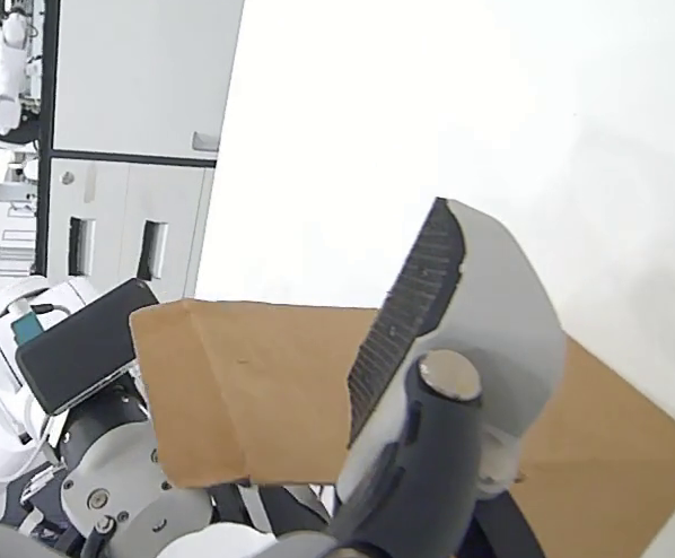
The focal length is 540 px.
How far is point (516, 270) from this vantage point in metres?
0.095

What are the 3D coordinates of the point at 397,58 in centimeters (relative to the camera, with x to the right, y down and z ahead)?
(3.6, -13.5, 34.5)

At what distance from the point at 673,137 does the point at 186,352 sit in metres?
0.183

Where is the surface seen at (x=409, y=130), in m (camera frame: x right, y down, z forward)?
(0.040, -0.087, 0.337)

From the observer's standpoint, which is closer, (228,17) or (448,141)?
(448,141)

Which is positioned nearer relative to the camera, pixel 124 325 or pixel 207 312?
pixel 207 312

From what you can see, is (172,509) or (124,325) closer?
(124,325)

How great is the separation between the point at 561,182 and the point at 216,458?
18.9 cm

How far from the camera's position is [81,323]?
21.3 centimetres

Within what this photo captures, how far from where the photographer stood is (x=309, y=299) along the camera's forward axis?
0.440m

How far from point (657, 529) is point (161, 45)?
2.536 feet

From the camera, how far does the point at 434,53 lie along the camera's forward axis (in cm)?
31.7

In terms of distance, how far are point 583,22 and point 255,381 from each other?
199 millimetres

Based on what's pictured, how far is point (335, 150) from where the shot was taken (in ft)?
1.340

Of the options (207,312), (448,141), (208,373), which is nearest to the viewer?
(208,373)

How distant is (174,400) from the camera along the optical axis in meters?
0.150

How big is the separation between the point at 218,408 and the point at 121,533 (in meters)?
0.134

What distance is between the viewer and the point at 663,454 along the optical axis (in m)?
0.201

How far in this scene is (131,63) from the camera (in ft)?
2.445

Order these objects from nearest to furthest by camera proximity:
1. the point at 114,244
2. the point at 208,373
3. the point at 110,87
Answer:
1. the point at 208,373
2. the point at 110,87
3. the point at 114,244

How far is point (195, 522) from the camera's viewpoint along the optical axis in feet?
0.823

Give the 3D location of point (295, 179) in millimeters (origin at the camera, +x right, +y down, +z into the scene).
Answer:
(-37, -83, 462)

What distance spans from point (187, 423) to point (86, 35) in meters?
0.742
